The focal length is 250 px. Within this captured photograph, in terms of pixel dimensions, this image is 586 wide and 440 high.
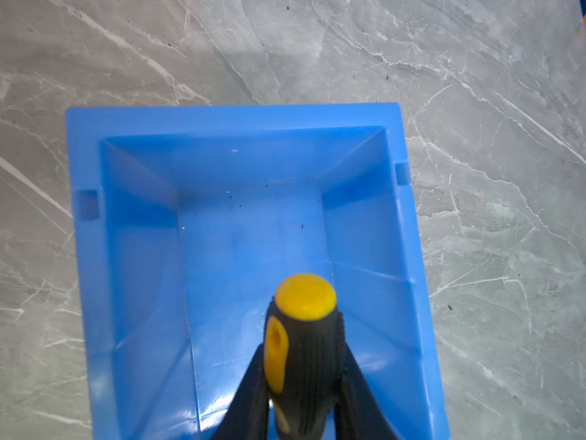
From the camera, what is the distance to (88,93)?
203mm

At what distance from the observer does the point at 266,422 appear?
0.07 metres

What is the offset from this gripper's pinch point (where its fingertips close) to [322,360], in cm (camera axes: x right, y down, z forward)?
(0.4, -1.5, -3.1)

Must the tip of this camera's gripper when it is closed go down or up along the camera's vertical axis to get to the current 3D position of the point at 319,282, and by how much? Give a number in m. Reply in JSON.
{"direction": "up", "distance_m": 0.032}

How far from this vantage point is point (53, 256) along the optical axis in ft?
0.63

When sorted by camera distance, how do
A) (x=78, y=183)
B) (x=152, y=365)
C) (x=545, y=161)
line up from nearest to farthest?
(x=78, y=183) → (x=152, y=365) → (x=545, y=161)

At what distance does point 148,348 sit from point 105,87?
194 millimetres

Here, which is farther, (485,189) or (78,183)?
(485,189)

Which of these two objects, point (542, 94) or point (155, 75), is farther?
point (542, 94)

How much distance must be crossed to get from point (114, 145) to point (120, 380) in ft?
0.29

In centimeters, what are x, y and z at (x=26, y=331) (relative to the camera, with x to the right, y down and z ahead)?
(-19.0, 7.5, 18.7)

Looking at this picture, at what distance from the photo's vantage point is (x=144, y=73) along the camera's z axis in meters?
0.21

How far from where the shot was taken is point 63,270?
0.633 feet

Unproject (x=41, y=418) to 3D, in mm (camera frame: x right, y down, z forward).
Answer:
(-178, 132, 186)

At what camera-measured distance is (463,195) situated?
270mm

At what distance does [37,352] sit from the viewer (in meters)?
0.19

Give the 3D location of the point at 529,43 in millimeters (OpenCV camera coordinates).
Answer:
(313, -218, 306)

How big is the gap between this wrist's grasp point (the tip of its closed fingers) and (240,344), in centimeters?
13.5

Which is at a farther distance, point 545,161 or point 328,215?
point 545,161

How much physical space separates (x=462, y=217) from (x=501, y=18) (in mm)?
253

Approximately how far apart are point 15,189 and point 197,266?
138mm

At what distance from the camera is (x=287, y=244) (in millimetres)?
223

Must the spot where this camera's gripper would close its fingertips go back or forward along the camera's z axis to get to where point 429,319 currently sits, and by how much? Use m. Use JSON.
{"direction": "forward", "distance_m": 0.031}

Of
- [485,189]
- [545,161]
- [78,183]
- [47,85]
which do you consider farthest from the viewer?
[545,161]

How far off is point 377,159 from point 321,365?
0.11 metres

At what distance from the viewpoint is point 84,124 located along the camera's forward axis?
0.331 ft

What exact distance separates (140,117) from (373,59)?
0.806ft
